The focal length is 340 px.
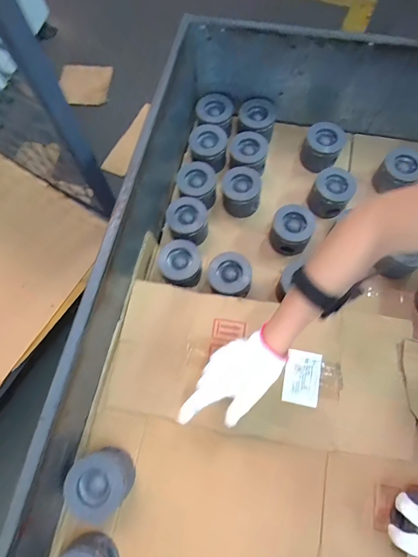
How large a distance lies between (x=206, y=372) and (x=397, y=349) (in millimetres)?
360

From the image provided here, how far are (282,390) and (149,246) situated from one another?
0.389m

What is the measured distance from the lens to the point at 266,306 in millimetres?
651

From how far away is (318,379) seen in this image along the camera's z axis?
60.8 cm

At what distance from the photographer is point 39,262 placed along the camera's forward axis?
1064 mm

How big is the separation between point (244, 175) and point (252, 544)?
0.709 meters

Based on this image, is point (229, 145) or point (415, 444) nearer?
point (415, 444)

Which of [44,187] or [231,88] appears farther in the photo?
[44,187]

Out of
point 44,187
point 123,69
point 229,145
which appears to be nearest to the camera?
point 229,145

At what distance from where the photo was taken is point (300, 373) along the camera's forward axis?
0.610m

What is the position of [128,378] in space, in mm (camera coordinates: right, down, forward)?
(-148, 183, 622)

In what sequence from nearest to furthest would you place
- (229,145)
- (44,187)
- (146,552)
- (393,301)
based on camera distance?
(146,552), (393,301), (229,145), (44,187)

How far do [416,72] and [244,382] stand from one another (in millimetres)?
717

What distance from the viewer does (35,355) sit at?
1.044 m

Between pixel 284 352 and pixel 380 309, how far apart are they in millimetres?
408

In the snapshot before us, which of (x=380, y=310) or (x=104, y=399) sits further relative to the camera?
(x=380, y=310)

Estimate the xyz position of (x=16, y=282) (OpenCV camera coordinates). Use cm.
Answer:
(-57.8, 1.2, 102.3)

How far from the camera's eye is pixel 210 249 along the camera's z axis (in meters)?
0.809

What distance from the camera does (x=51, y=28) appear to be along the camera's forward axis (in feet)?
5.422

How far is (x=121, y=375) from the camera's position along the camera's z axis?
0.625m

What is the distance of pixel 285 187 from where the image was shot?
34.15 inches

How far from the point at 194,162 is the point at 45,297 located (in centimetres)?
62.8

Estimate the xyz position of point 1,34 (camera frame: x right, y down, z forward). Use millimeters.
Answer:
(-346, -408, 568)
